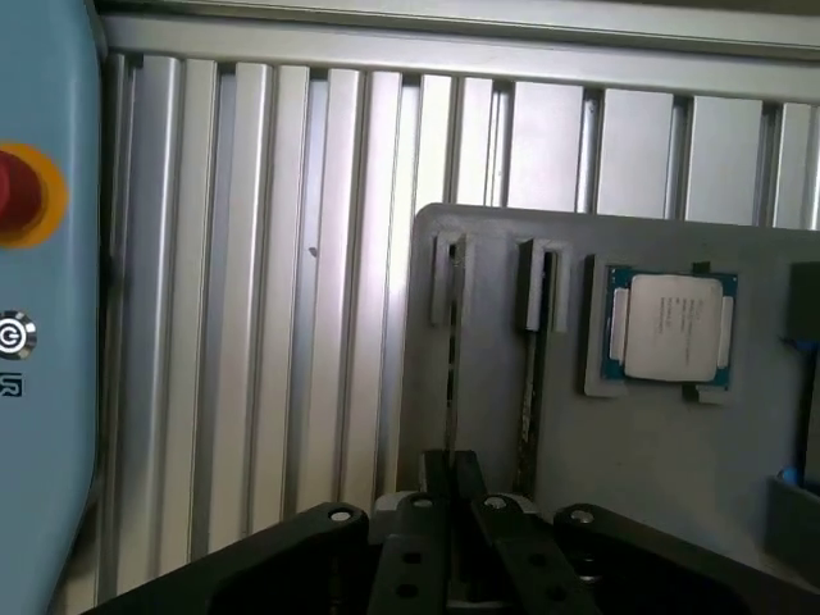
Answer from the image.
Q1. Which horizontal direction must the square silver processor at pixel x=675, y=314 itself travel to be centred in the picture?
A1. left

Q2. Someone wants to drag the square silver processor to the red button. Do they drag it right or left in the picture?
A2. left

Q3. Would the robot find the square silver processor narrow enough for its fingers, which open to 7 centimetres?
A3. yes

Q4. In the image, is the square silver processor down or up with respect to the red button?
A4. down

